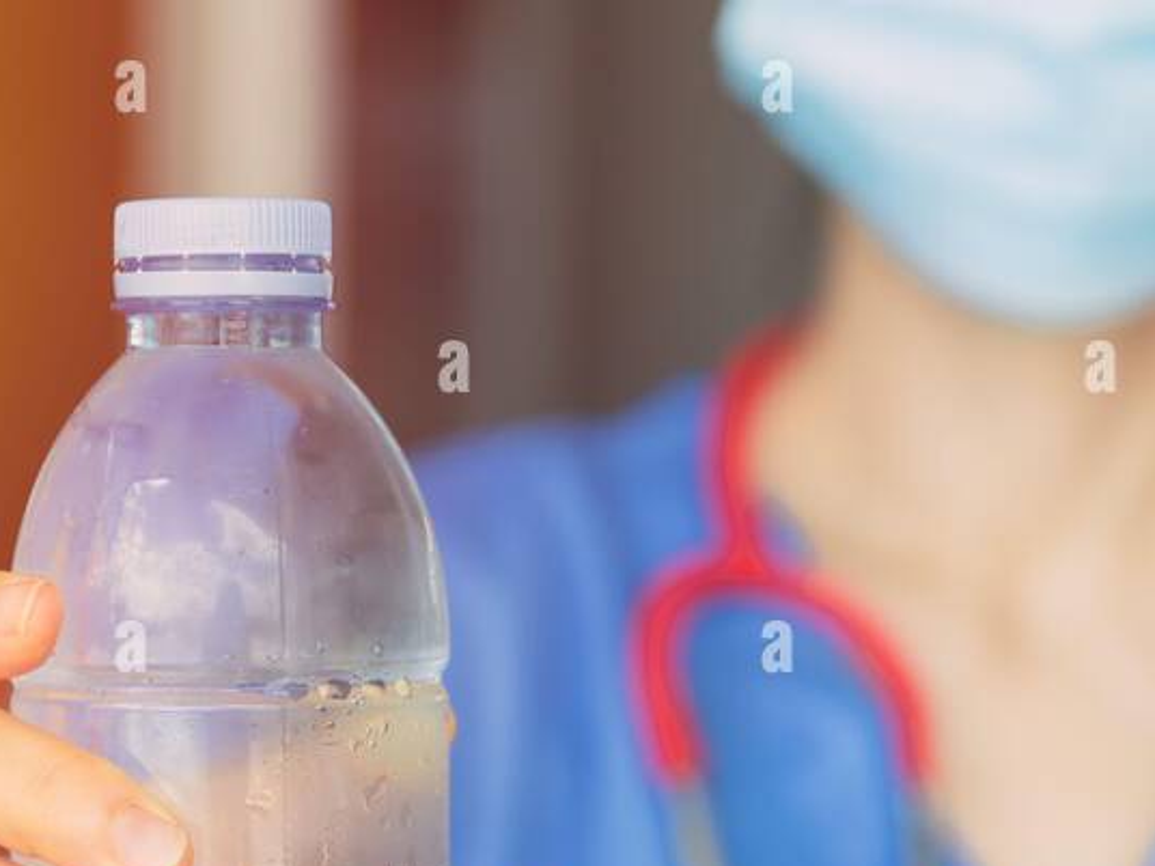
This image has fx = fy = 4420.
how long the white bottle cap at x=223, y=250 in real life
0.032 m.

